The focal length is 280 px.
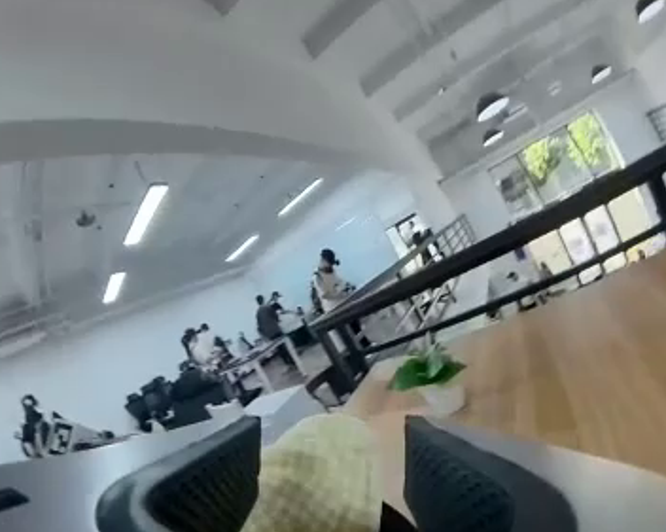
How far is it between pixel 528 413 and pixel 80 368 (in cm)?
656.6

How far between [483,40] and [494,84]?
1.198 meters

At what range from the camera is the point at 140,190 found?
370.5cm

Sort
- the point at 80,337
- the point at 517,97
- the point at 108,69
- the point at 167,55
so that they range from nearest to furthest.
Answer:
the point at 108,69 < the point at 167,55 < the point at 80,337 < the point at 517,97

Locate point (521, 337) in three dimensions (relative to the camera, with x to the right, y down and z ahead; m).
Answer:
(0.568, 0.213, 0.756)

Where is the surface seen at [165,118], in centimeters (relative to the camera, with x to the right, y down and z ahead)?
(-78.5, -70.3, 115.8)

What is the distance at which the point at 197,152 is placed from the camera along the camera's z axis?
1.491m

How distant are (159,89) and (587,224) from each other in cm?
874.3

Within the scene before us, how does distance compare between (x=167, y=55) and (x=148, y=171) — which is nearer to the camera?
(x=167, y=55)

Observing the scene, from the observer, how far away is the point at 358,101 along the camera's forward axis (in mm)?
4176

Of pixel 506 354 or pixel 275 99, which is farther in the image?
pixel 275 99

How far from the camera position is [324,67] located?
3414 mm

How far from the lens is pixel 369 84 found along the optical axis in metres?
4.233

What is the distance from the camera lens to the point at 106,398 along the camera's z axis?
4280mm

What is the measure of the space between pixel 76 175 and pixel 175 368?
4.399m

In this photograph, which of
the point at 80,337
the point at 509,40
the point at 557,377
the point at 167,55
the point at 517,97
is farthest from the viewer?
the point at 517,97

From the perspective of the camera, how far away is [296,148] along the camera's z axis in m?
2.094

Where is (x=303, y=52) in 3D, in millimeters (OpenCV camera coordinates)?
(-349, -2591, 3014)

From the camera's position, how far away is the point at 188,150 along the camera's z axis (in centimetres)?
142.5

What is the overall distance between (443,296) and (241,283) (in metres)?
5.242

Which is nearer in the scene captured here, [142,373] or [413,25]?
[413,25]

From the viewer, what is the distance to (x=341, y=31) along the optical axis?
2822mm

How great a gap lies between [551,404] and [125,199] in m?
4.910
